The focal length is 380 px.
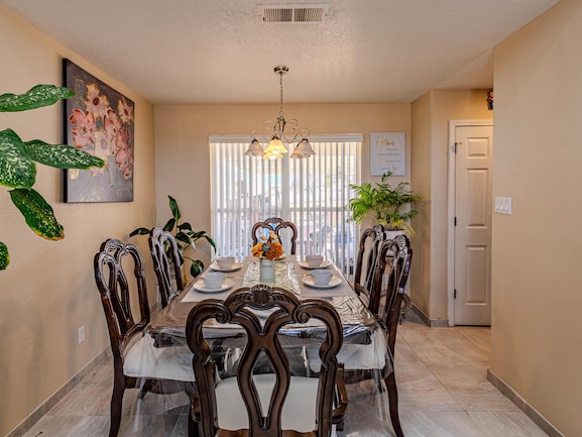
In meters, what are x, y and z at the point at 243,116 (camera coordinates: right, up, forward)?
(-0.56, 1.21, 4.54)

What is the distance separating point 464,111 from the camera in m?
3.92

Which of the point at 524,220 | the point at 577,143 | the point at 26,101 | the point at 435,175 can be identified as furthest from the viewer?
the point at 435,175

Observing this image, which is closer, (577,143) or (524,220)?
(577,143)

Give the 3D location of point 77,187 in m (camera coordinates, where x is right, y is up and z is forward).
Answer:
(-1.59, 0.23, 2.81)

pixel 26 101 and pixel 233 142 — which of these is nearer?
pixel 26 101

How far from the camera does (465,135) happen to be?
3912mm

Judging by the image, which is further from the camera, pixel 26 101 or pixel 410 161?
pixel 410 161

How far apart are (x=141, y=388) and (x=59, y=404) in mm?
975

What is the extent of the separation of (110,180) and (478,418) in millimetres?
3338

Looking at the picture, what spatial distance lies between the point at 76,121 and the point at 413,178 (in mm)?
3513

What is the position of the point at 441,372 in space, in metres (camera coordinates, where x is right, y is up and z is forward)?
(1.18, -1.21, 3.02)

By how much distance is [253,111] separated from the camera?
14.9ft

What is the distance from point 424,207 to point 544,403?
2.28 m

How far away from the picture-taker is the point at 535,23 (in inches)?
93.9

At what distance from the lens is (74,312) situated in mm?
2828

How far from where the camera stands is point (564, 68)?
2.15 metres

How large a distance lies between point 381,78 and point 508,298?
2163 millimetres

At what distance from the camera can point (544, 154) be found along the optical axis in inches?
91.2

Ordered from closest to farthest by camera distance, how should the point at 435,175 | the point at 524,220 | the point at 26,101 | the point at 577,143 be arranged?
the point at 26,101 → the point at 577,143 → the point at 524,220 → the point at 435,175

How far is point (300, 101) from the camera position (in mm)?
4401

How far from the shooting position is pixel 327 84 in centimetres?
372

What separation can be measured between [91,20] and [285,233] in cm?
296
